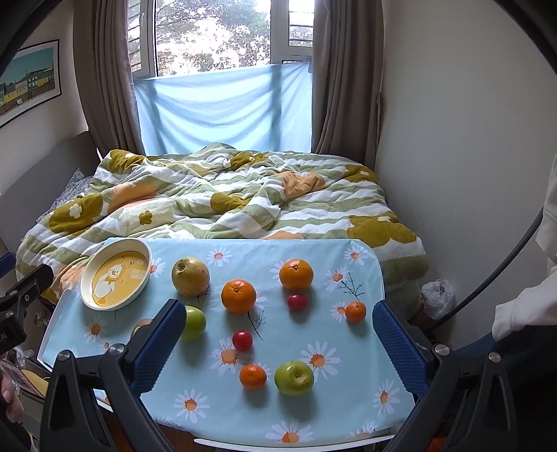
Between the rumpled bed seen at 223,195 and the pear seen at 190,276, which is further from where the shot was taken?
the rumpled bed
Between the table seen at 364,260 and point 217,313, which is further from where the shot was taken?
the table seen at 364,260
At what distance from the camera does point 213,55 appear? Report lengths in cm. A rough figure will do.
114 cm
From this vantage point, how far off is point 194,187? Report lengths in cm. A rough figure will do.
98 cm
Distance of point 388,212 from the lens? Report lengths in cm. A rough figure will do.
76 cm
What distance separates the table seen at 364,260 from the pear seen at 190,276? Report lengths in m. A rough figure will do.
0.34 m
